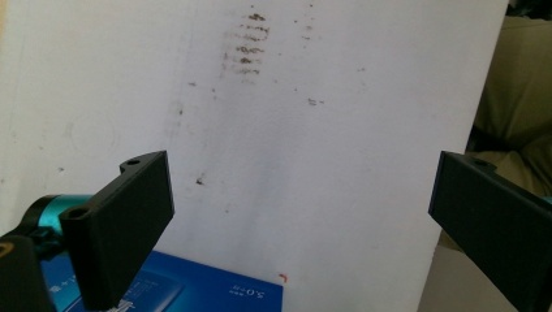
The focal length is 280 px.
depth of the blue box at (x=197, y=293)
about 26 centimetres

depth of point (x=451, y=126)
about 28 centimetres

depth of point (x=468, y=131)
about 28 centimetres

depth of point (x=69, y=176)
about 31 centimetres

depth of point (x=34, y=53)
about 30 centimetres

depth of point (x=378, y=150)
about 29 centimetres

